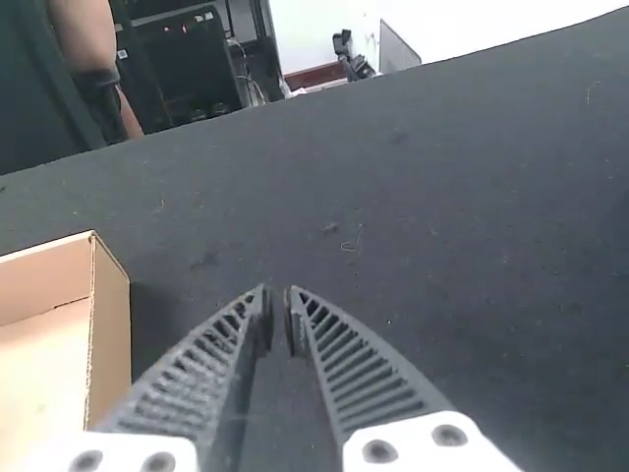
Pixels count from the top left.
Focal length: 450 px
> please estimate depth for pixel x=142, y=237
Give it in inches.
12.9
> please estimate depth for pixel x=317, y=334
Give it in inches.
4.4
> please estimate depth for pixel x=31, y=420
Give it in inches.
9.6
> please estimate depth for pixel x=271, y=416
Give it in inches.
9.0
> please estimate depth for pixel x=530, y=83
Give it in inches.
14.5
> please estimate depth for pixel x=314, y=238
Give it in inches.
11.8
